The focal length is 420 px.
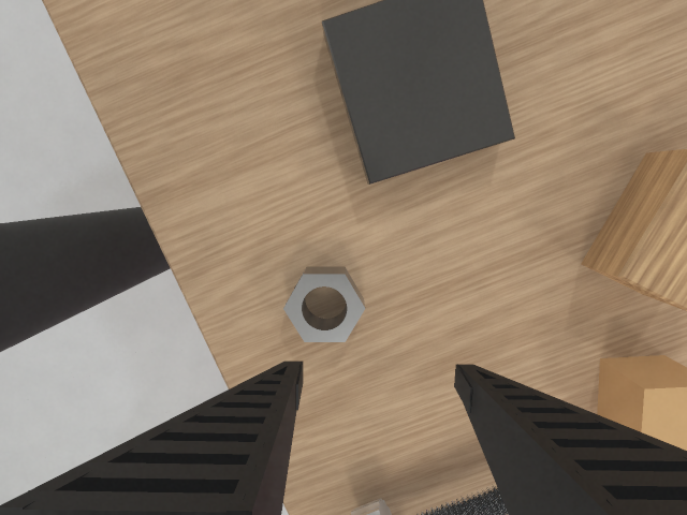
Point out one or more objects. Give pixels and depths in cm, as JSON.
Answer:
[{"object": "cube", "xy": [645, 396], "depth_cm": 21.7}, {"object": "nut", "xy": [320, 325], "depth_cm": 23.7}, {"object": "block", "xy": [648, 232], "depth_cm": 20.5}, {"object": "box", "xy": [418, 83], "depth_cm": 20.7}]

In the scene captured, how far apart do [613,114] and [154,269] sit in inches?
17.93

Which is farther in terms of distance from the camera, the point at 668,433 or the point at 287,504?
the point at 287,504

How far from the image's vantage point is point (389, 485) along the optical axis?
0.886 feet

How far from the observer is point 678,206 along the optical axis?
0.203m

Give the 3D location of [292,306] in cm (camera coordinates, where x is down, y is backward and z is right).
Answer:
(2.6, -22.8, -2.8)

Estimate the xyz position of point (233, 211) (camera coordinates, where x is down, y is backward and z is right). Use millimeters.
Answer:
(-26, -240, -62)

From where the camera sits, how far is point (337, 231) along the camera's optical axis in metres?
0.242

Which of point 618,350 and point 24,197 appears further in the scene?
point 24,197

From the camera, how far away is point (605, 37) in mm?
223

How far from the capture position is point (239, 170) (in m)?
0.236

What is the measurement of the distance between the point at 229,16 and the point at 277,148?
0.234ft

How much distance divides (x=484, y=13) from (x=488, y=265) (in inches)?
5.10

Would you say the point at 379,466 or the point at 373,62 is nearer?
the point at 373,62

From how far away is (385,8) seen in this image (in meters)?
0.201

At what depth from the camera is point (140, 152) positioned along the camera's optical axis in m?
0.234

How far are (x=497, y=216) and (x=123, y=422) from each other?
113.0 cm

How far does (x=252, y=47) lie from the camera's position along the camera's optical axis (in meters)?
0.225
